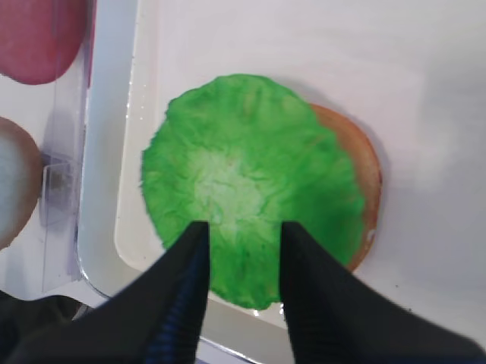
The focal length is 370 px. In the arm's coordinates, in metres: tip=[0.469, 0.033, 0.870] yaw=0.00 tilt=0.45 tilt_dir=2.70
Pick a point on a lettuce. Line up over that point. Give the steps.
Lettuce: at (250, 185)
Going straight down, the gripper lands at: (296, 200)
Offset right in the picture ≈ -0.025 m
Offset up in the picture ≈ 0.004 m
Picture right, in the arm's axes = (cos(yaw), sin(yaw)) = (cos(0.00), sin(0.00)) = (1.000, 0.000)
Picture up, in the arm's axes = (-sin(yaw), cos(yaw)) = (0.000, 1.000)
Move = offset right × picture right + offset up × picture up = -0.025 × (1.000, 0.000) + 0.004 × (0.000, 1.000) = (-0.025, 0.004) m
Target = tip + move = (0.469, 0.033) + (-0.025, 0.004) = (0.444, 0.037) m
Distance to move = √((-0.025)² + 0.004²) = 0.025 m
Lined up to begin with (within 0.02 m)? 0.025 ≥ 0.02, so no
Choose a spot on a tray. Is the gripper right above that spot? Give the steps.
Tray: at (115, 227)
Going straight down, the gripper lands at: (296, 200)
Offset right in the picture ≈ -0.134 m
Offset up in the picture ≈ -0.041 m
Picture right, in the arm's axes = (cos(yaw), sin(yaw)) = (cos(0.00), sin(0.00)) = (1.000, 0.000)
Picture up, in the arm's axes = (-sin(yaw), cos(yaw)) = (0.000, 1.000)
Move = offset right × picture right + offset up × picture up = -0.134 × (1.000, 0.000) + (-0.041) × (0.000, 1.000) = (-0.134, -0.041) m
Target = tip + move = (0.469, 0.033) + (-0.134, -0.041) = (0.335, -0.008) m
Distance to move = √((-0.134)² + (-0.041)²) = 0.140 m
Lined up (within 0.02 m)? 0.140 ≥ 0.02, so no
